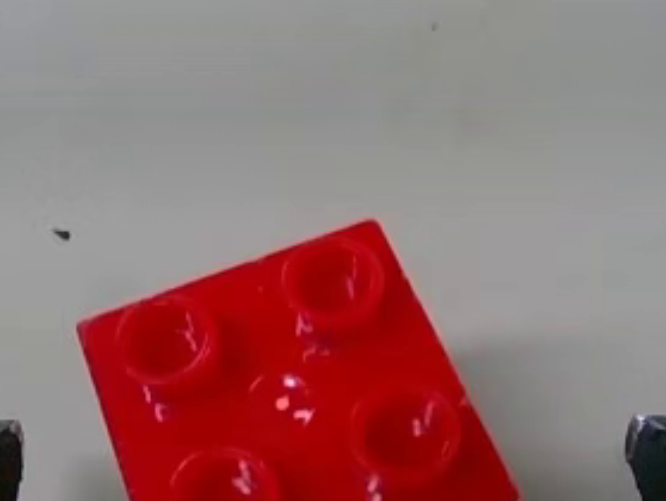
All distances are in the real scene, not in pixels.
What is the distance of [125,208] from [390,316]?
0.06 meters

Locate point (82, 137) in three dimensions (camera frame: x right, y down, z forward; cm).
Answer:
(-3.9, -1.8, 14.8)

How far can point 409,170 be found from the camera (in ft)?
0.47

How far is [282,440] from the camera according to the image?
0.09 metres

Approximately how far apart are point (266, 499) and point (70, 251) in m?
0.07

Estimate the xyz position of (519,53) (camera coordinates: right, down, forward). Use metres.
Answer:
(0.029, -0.030, 0.156)

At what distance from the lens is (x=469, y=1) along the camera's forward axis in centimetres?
16.3

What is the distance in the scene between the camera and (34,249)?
0.448 ft

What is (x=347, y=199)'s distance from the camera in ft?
0.46

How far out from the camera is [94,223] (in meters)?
0.14

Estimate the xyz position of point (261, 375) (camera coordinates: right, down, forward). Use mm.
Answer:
(-7, 12, 92)

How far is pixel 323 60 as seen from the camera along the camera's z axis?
6.15 inches

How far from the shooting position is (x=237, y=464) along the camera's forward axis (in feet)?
0.28

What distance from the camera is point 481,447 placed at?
0.284 feet
